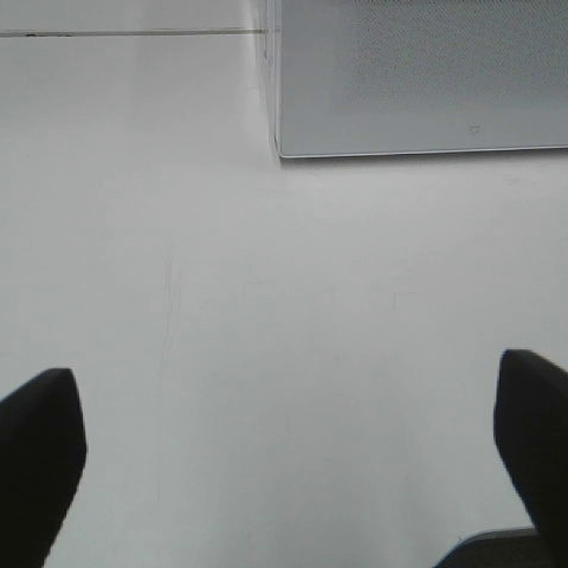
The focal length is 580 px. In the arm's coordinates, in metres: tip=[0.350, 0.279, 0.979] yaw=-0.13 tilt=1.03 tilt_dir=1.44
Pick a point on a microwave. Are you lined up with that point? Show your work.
Microwave: at (472, 77)
Where the gripper would land if lowered straight down: below the picture
Error right in the picture: about 0.156 m
Error up in the picture: about 0.375 m
Picture right, in the arm's axes = (cos(yaw), sin(yaw)) = (cos(-0.13), sin(-0.13)) = (0.992, -0.130)
Picture up, in the arm's axes = (-sin(yaw), cos(yaw)) = (0.130, 0.992)
Move = error right * picture right + error up * picture up = 0.156 * (0.992, -0.130) + 0.375 * (0.130, 0.992) = (0.204, 0.352) m
Goal = tip + move = (0.350, 0.279) + (0.204, 0.352) = (0.554, 0.631) m
Length of the move = sqrt(0.204^2 + 0.352^2) = 0.407 m
Lined up (within 0.02 m)? 0.407 >= 0.02, so no
